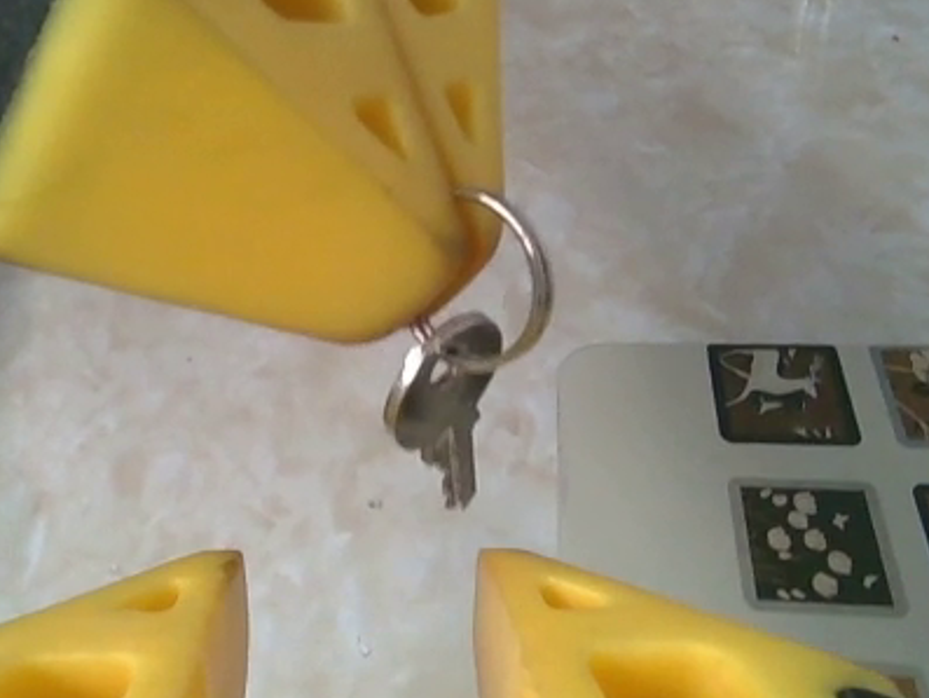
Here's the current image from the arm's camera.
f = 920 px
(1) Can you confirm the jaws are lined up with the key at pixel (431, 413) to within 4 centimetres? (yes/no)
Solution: Yes.
